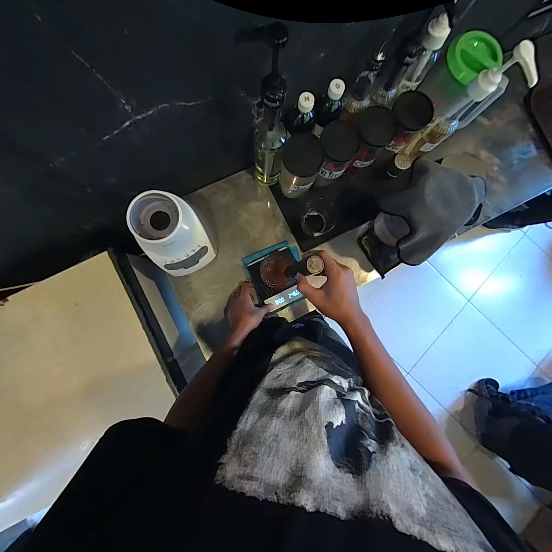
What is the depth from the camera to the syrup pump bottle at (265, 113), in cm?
51.9
